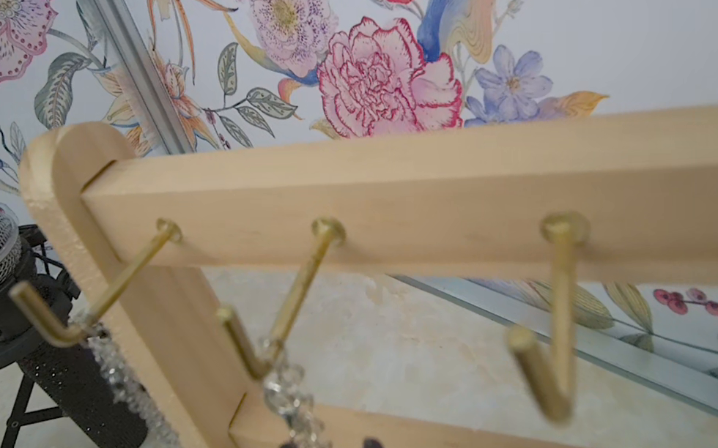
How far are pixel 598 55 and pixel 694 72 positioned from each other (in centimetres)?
4.4

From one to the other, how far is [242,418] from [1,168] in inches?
24.53

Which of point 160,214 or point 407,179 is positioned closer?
point 407,179

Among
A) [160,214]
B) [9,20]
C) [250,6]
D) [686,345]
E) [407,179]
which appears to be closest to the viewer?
[407,179]

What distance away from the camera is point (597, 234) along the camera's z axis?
7.6 cm

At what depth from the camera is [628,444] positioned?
0.305m

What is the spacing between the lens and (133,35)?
644mm

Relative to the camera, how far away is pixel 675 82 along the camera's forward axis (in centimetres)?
25.5

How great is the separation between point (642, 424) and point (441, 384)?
0.123 m

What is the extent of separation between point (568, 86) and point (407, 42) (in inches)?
4.50

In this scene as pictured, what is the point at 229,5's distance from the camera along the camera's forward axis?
0.469 meters

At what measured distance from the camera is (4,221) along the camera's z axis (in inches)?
10.33

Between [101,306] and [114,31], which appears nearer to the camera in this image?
[101,306]

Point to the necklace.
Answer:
(296, 400)

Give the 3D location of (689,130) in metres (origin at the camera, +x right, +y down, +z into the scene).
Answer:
(0.045, -0.012, 0.071)

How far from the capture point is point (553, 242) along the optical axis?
7.7cm

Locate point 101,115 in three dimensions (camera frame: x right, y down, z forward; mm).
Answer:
(-368, -145, 668)

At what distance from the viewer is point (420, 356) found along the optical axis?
392 mm

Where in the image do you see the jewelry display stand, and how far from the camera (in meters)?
[476, 200], 0.079 meters
